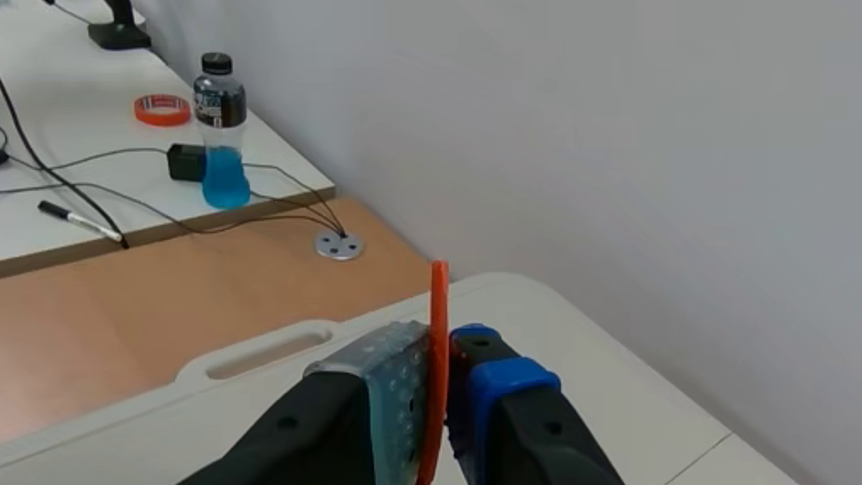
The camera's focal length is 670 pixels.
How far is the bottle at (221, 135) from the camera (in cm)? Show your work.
Physical span ≈ 22.4 cm
Opposite edges: (218, 53), (224, 207)
Span in the image = √((224 − 218)² + (207 − 53)²) = 154 px
Distance = focal length × physical span / span in the image = 670 × 22.4 / 154 = 97.5 cm
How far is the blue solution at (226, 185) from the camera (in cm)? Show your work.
Physical span ≈ 9.1 cm
Opposite edges: (226, 147), (226, 208)
Span in the image = 208 − 147 = 61 px
Distance = focal length × physical span / span in the image = 670 × 9.1 / 61 = 100.0 cm
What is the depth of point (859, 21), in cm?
50.3
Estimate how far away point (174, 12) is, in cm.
137.3
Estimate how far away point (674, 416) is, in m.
0.561
